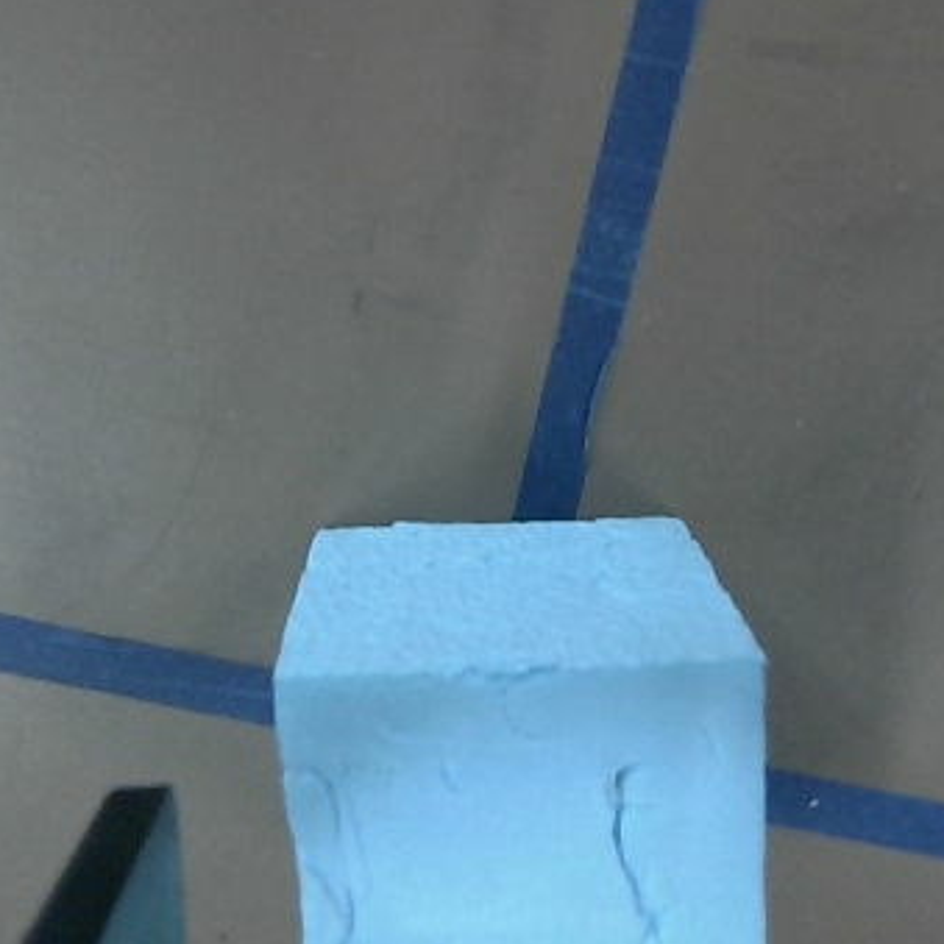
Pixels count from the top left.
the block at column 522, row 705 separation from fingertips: 0.019m
